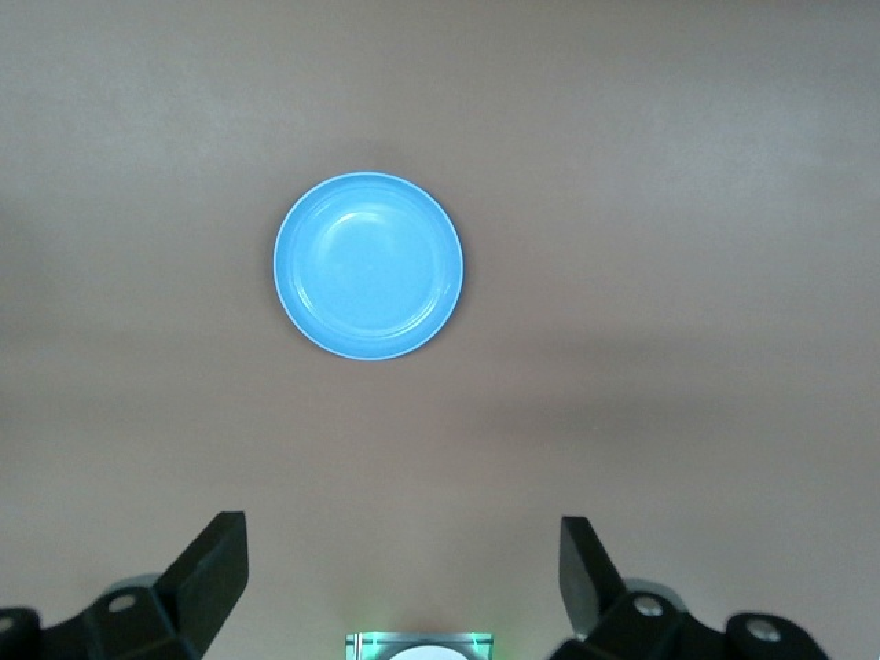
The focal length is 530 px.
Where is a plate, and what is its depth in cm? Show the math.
Location: (367, 248)
Endpoints: (274, 266), (462, 266)
Apparent size = 462 - 274 = 188 px
Real size ≈ 19.9 cm
Distance = focal length · real size / apparent size = 530 · 19.9 / 188 = 56.1 cm
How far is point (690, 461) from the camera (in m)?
0.66
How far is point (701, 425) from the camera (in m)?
0.65
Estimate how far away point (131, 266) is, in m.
0.57
